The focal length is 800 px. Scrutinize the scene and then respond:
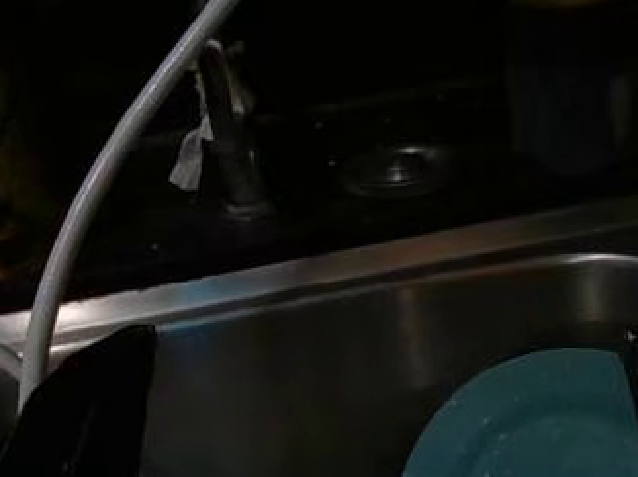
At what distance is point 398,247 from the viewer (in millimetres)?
477

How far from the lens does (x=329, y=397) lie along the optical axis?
1.592ft

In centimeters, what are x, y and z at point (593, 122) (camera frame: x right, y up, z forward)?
(16.7, 7.1, 48.0)

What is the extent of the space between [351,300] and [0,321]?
0.684 ft

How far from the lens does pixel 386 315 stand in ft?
1.54

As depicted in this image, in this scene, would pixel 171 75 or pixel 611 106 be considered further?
pixel 611 106

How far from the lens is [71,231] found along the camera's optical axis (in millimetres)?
360

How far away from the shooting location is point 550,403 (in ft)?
1.57

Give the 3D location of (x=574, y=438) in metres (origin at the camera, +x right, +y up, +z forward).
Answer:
(0.151, -0.118, 0.468)

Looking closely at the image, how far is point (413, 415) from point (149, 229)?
21.0cm

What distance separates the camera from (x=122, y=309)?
1.544 ft

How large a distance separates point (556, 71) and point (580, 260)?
11.3 centimetres

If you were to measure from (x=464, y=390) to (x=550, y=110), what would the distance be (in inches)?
7.06

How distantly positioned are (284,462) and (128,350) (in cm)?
42.0

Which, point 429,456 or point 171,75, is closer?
point 171,75

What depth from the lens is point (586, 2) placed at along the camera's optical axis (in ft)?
1.47

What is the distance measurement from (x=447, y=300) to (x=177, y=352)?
16.1 centimetres

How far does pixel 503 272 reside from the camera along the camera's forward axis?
464 mm

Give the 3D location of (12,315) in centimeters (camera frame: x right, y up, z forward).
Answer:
(-18.2, -4.6, 47.6)

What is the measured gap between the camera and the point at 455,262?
1.539ft

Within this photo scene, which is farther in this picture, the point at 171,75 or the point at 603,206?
the point at 603,206
